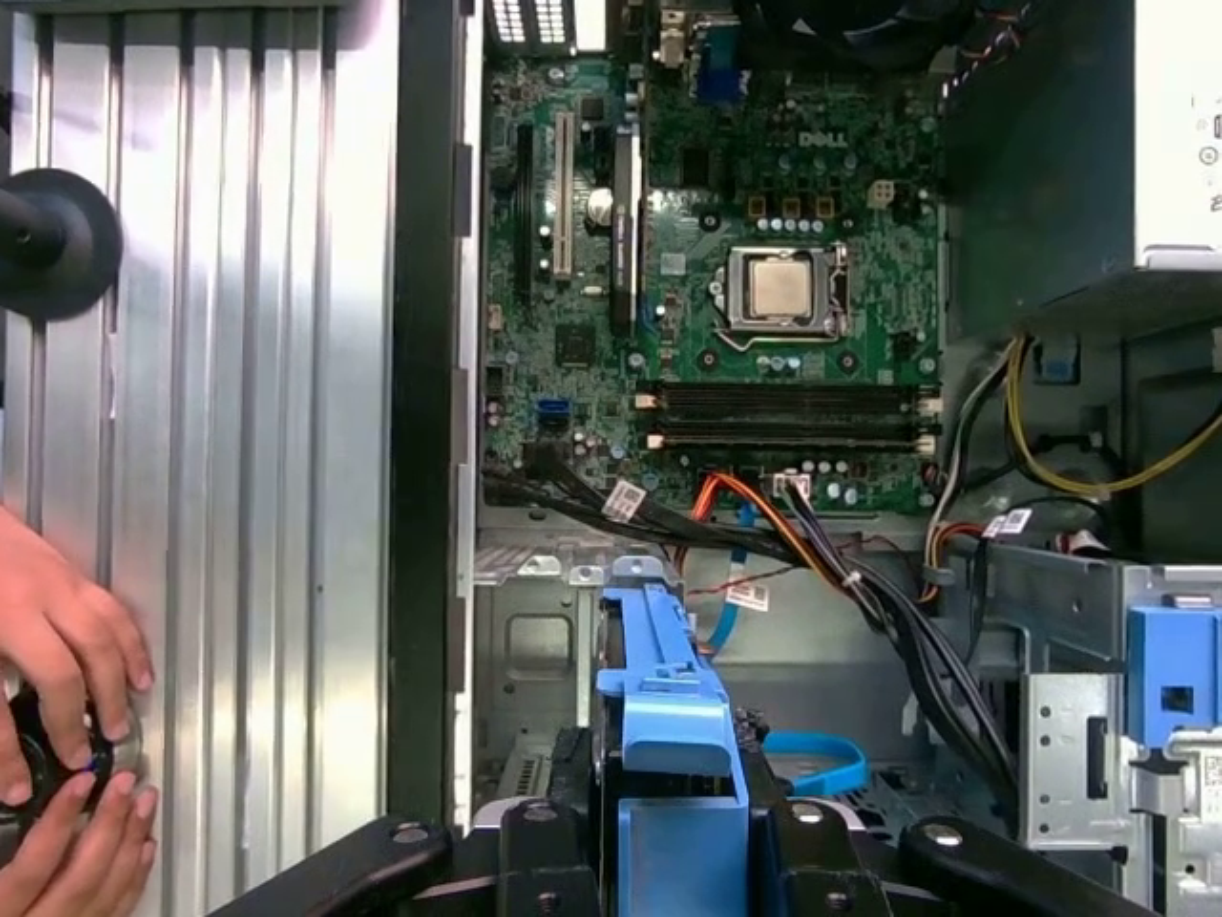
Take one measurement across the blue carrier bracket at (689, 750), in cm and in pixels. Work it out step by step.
Physical span ≈ 1.9 cm
Opposite edges: (623, 757), (735, 746)
Apparent span = √((735 - 623)² + (757 - 746)²) = 113 px
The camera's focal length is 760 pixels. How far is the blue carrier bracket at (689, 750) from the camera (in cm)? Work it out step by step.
Depth = focal length · physical span / apparent span = 760 · 1.9 / 113 = 12.8 cm
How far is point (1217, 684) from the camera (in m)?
0.25
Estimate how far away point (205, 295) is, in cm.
42.1
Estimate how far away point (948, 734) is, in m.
0.30
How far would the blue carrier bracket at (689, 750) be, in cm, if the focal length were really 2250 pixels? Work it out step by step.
Depth = focal length · physical span / apparent span = 2250 · 1.9 / 113 = 37.8 cm
